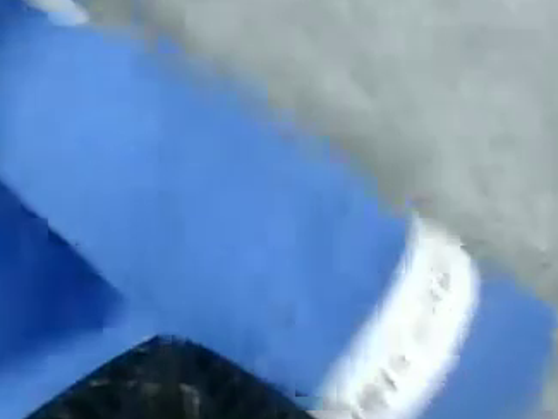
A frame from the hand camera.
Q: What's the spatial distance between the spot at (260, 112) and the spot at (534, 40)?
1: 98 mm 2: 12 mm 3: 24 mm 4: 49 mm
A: 4
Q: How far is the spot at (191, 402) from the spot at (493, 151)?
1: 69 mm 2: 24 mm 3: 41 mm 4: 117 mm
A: 1
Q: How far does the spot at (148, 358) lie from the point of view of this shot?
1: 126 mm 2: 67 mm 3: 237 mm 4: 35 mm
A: 1
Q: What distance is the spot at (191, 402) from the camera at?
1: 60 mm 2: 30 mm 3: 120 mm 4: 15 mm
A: 3
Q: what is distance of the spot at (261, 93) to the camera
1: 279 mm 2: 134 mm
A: 2
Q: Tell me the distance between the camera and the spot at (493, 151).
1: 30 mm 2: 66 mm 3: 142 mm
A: 3
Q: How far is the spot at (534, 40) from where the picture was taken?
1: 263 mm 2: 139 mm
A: 2
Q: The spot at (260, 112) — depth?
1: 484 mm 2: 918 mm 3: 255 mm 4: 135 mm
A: 4
